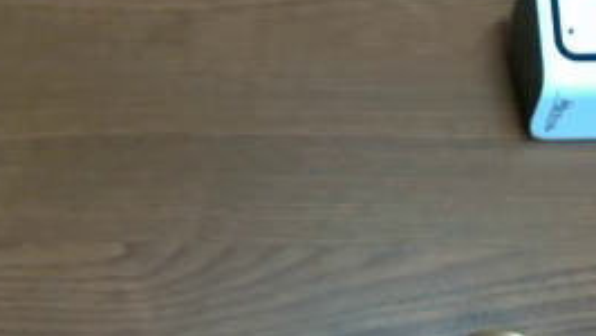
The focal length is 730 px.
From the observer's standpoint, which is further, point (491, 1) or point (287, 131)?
point (491, 1)

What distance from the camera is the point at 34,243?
0.474m

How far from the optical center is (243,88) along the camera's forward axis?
0.549m

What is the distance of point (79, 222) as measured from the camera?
48.3 cm

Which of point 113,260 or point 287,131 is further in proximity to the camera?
point 287,131

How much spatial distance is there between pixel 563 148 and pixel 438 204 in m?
0.110

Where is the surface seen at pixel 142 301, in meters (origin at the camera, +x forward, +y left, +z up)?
(0.456, 0.098, -0.085)

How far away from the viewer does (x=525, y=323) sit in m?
0.459

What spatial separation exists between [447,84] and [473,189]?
0.093 metres

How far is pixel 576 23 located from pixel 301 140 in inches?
8.05

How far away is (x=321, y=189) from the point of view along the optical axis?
50.6cm

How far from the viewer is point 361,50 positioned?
0.575 metres

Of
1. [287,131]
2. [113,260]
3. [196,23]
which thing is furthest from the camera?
[196,23]

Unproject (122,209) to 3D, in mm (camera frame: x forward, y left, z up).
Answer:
(490, 117, -29)

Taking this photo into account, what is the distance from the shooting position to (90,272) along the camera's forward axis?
465 mm

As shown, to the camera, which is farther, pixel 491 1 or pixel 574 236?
pixel 491 1

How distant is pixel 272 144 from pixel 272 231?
0.069m

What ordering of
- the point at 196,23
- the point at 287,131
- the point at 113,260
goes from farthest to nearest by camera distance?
the point at 196,23 → the point at 287,131 → the point at 113,260

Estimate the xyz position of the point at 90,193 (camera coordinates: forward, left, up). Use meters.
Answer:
(0.495, 0.139, -0.018)

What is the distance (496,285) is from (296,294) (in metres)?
0.132

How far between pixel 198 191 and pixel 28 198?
11.3 centimetres

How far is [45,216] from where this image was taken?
0.485 meters

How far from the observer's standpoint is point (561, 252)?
1.604 feet
